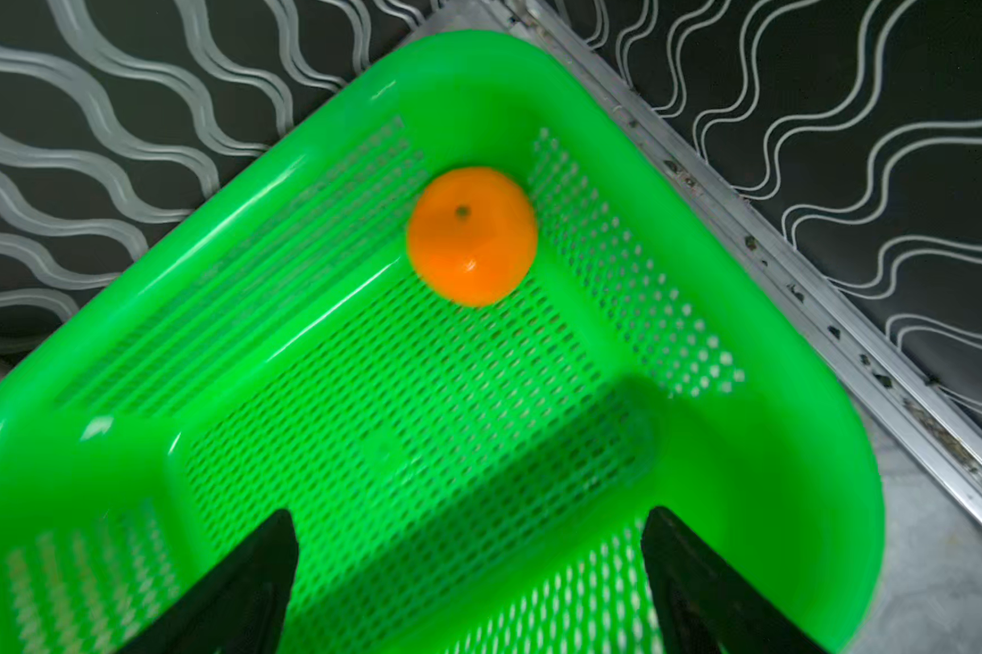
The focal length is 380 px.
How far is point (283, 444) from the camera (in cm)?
26.1
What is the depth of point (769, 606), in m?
0.068
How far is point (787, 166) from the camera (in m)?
0.220
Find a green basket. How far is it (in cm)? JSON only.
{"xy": [469, 446], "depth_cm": 23.7}
